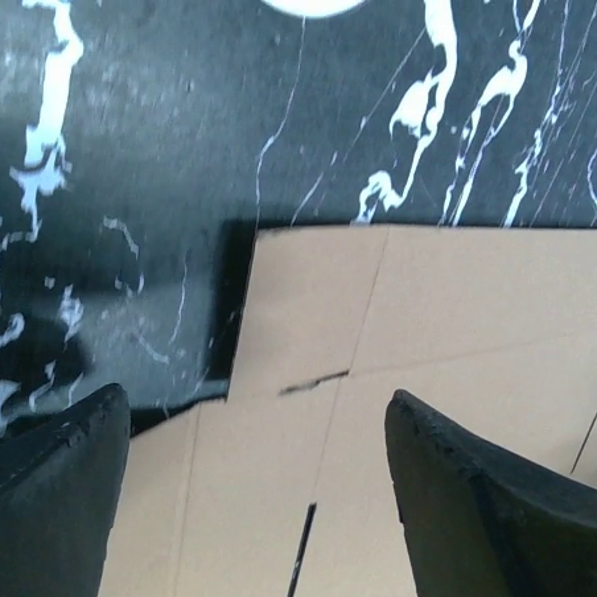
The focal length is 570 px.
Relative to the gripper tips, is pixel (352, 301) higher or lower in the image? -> higher
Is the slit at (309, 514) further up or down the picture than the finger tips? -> down
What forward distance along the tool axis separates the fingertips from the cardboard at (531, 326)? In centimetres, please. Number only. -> 9.9
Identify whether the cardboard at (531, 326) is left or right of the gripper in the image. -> right
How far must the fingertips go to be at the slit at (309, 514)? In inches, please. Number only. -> 4.5
